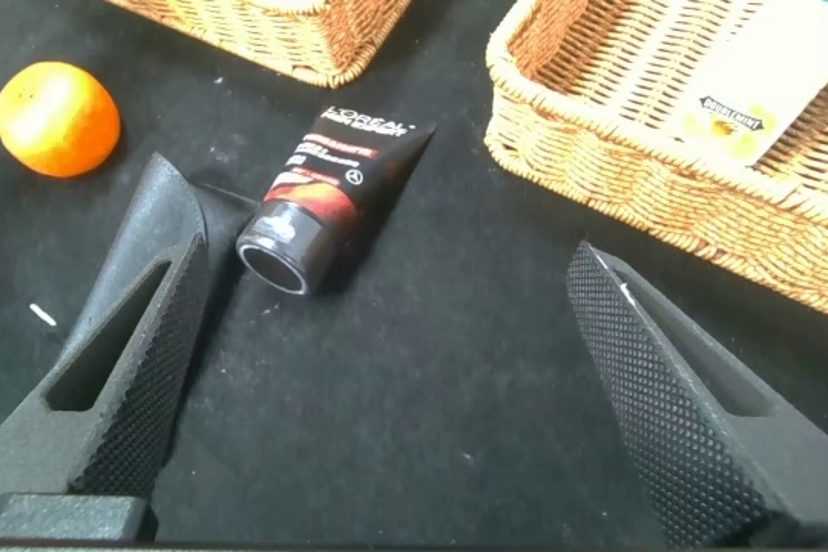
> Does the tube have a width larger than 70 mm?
No.
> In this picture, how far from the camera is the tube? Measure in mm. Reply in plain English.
The camera is 283 mm from the tube.
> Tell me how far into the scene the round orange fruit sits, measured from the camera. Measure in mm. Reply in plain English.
It's roughly 316 mm from the lens.
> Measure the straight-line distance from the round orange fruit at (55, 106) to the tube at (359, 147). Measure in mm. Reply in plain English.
That's roughly 200 mm.
